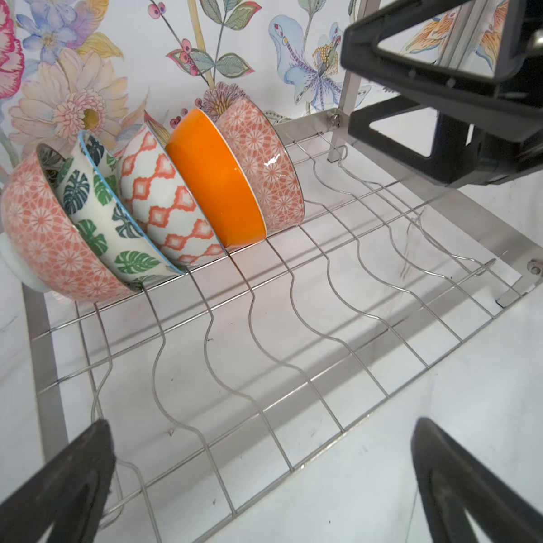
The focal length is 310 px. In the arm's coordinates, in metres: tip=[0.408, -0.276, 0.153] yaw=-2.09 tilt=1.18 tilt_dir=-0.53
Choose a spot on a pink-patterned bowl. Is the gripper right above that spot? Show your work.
Pink-patterned bowl: pixel (245, 127)
Going straight down, the gripper lands at: (256, 497)
Error right in the picture ≈ -0.011 m
Error up in the picture ≈ 0.201 m
Picture right, in the arm's axes = (cos(yaw), sin(yaw)) = (cos(-2.09), sin(-2.09)) = (-0.496, -0.868)
Picture up, in the arm's axes = (-sin(yaw), cos(yaw)) = (0.868, -0.496)
Move = error right × picture right + error up × picture up = -0.011 × (-0.496, -0.868) + 0.201 × (0.868, -0.496) = (0.180, -0.090) m
New position = tip + move = (0.408, -0.276) + (0.180, -0.090) = (0.588, -0.366) m
Length of the move = √(0.180² + (-0.090)²) = 0.201 m
Lined up (within 0.02 m)? 0.201 ≥ 0.02, so no
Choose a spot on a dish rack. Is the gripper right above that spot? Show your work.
Dish rack: pixel (293, 332)
Going straight down, the gripper lands at: (256, 497)
Error right in the picture ≈ 0.032 m
Error up in the picture ≈ 0.113 m
Picture right, in the arm's axes = (cos(yaw), sin(yaw)) = (cos(-2.09), sin(-2.09)) = (-0.496, -0.868)
Picture up, in the arm's axes = (-sin(yaw), cos(yaw)) = (0.868, -0.496)
Move = error right × picture right + error up × picture up = 0.032 × (-0.496, -0.868) + 0.113 × (0.868, -0.496) = (0.082, -0.084) m
New position = tip + move = (0.408, -0.276) + (0.082, -0.084) = (0.490, -0.360) m
Length of the move = √(0.082² + (-0.084)²) = 0.117 m
Lined up (within 0.02 m)? 0.117 ≥ 0.02, so no
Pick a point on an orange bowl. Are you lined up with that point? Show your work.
Orange bowl: pixel (197, 148)
Going straight down, the gripper lands at: (256, 497)
Error right in the picture ≈ -0.045 m
Error up in the picture ≈ 0.177 m
Picture right, in the arm's axes = (cos(yaw), sin(yaw)) = (cos(-2.09), sin(-2.09)) = (-0.496, -0.868)
Picture up, in the arm's axes = (-sin(yaw), cos(yaw)) = (0.868, -0.496)
Move = error right × picture right + error up × picture up = -0.045 × (-0.496, -0.868) + 0.177 × (0.868, -0.496) = (0.176, -0.049) m
New position = tip + move = (0.408, -0.276) + (0.176, -0.049) = (0.584, -0.325) m
Length of the move = √(0.176² + (-0.049)²) = 0.183 m
Lined up (within 0.02 m)? 0.183 ≥ 0.02, so no
